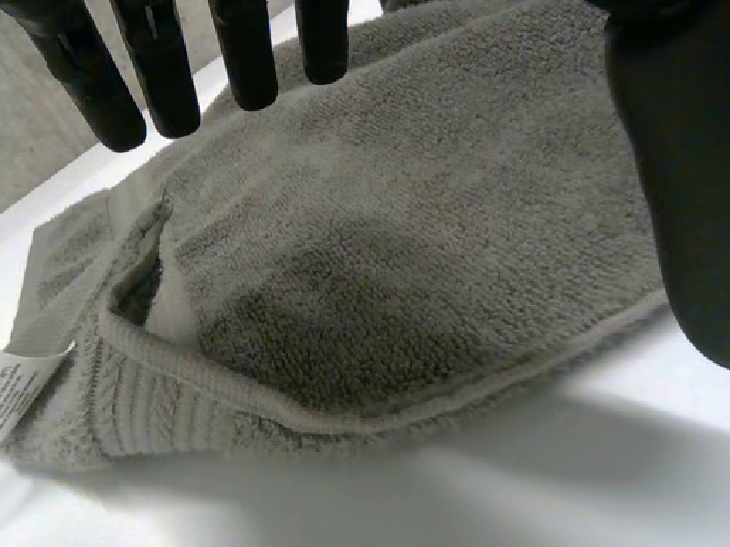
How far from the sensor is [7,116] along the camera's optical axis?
0.614m

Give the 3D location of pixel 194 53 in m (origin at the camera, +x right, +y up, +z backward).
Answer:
(-0.237, 0.308, -0.755)

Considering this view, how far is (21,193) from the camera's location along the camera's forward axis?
2.084ft

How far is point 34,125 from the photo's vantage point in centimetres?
63.5

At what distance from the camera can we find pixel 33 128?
0.634 metres

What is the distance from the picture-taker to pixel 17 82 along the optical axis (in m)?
0.615

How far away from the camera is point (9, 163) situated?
623mm

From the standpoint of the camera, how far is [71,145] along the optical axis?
26.24 inches

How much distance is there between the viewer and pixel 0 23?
0.594 m

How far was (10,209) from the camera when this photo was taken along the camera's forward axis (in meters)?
0.620
